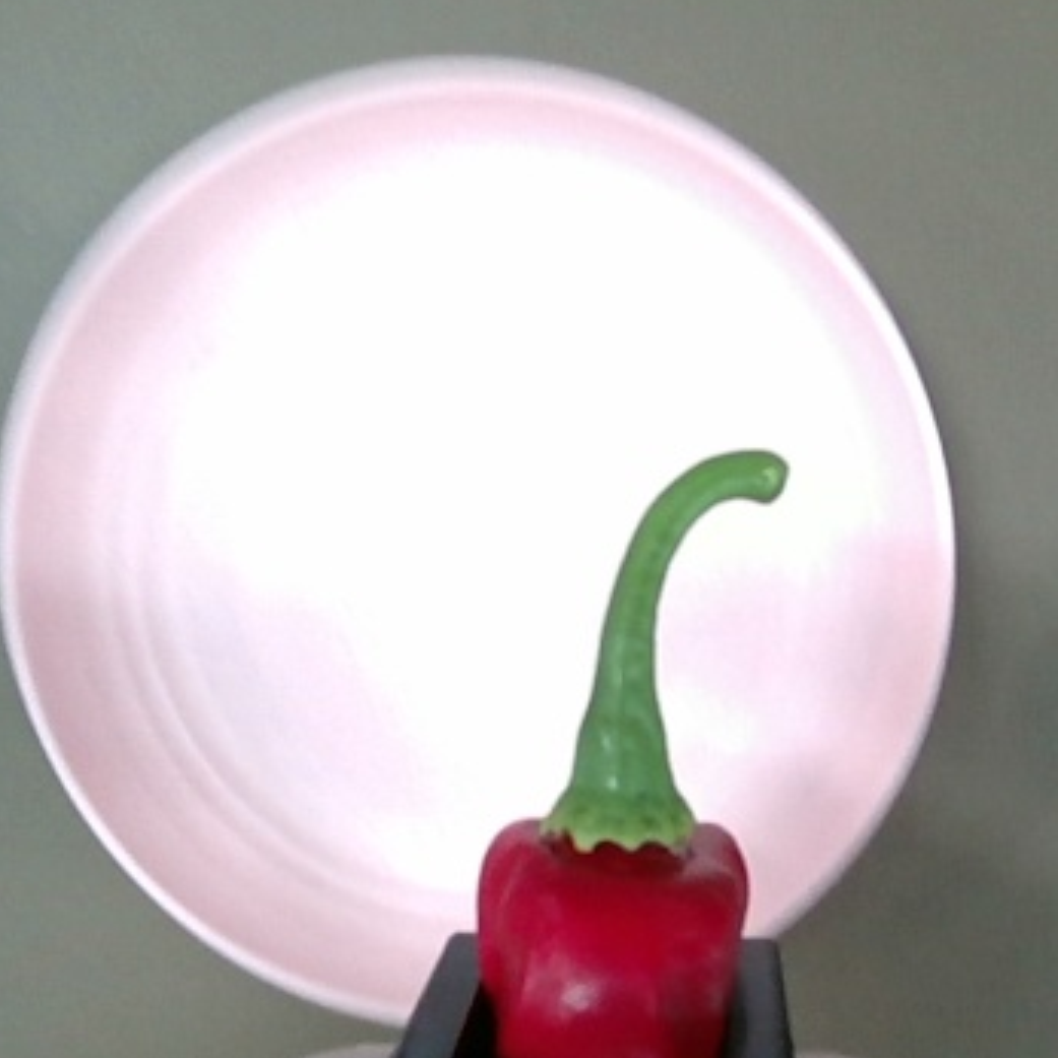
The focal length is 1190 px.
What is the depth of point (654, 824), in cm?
14.9
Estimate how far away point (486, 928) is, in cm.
14.6
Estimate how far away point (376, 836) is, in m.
0.265
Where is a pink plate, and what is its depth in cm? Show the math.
Position in the image: (364, 385)
Edge pixels: (8, 631), (929, 417)
Size in pixels = √((929 - 8)² + (631 - 417)²) = 946 px
Actual size ≈ 19.5 cm
Depth = focal length × actual size / size in pixels = 1190 × 19.5 / 946 = 24.5 cm
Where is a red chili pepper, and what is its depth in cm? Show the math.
Position in the image: (608, 897)
Edge pixels: (483, 873), (744, 897)
Size in pixels = √((744 - 483)² + (897 - 873)²) = 262 px
Actual size ≈ 3.3 cm
Depth = focal length × actual size / size in pixels = 1190 × 3.3 / 262 = 15.0 cm
